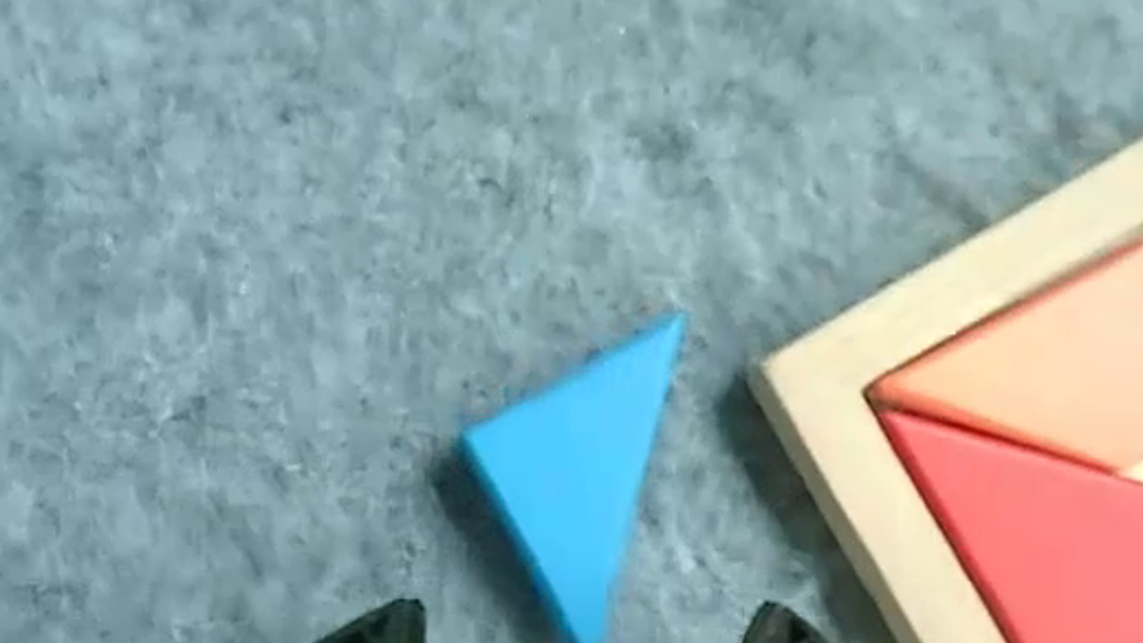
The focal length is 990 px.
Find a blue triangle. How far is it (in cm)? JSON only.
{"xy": [558, 461], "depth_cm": 12.8}
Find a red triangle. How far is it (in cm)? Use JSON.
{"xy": [1058, 538], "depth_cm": 13.0}
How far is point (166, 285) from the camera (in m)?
0.136
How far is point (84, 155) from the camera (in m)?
0.136
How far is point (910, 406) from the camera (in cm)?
13.2
